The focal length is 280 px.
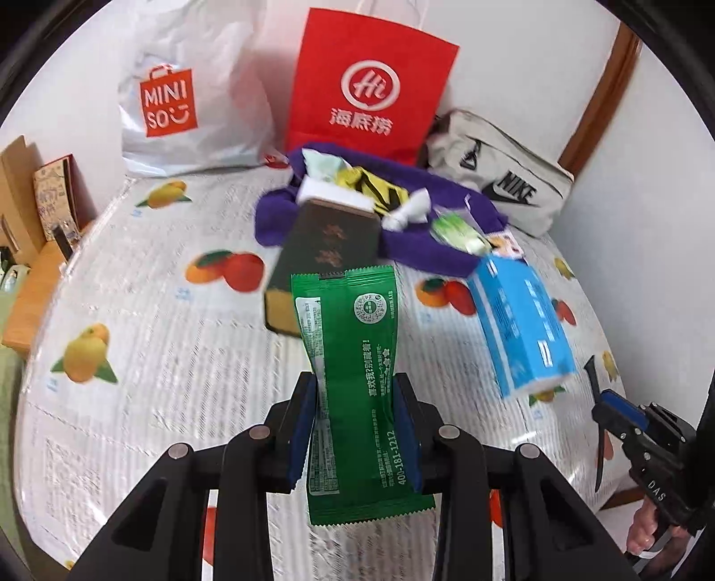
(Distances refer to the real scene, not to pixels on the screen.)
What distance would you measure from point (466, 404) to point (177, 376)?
0.256 metres

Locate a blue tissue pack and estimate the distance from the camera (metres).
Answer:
(520, 322), 0.235 metres

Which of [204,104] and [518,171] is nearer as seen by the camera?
[204,104]

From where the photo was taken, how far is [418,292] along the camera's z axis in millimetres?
299

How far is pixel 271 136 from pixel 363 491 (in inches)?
18.22

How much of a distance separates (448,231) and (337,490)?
1.078 ft

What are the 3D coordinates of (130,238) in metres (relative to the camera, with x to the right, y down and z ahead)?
(-0.267, -0.087, 0.241)

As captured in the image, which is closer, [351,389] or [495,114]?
[351,389]

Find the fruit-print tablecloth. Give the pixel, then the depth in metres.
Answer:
(148, 357), 0.183 metres

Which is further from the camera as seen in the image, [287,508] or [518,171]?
[518,171]

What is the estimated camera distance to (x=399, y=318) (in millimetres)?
273

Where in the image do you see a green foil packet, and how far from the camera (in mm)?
(352, 380), 122 mm

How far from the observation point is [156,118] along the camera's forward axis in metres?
0.220

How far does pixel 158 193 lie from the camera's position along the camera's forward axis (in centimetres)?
29.1

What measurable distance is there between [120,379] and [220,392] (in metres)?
0.096

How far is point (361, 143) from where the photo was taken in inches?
15.35

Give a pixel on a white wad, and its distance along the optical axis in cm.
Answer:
(409, 214), 31.9 cm

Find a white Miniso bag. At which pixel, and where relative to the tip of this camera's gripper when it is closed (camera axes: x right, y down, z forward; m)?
(178,107), offset (-0.216, -0.287, 0.086)

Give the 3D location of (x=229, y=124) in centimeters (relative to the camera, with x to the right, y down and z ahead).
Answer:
(-16.4, -24.6, 27.4)

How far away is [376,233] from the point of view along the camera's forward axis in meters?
0.241

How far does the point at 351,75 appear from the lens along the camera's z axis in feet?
0.951

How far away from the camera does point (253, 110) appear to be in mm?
290

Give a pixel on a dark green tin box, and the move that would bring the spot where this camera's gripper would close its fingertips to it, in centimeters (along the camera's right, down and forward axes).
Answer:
(325, 259), offset (-2.0, -7.4, 7.5)
